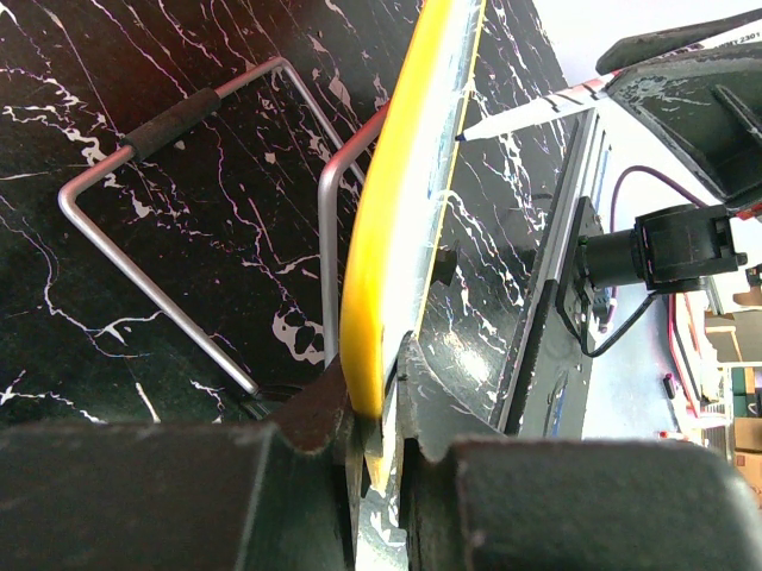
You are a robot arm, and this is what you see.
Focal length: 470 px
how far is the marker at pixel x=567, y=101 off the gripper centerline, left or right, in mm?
right 75 mm
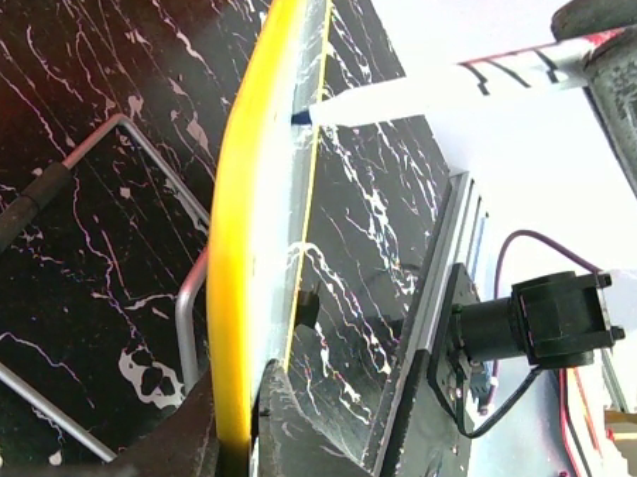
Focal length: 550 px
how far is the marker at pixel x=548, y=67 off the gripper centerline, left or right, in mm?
right 66 mm
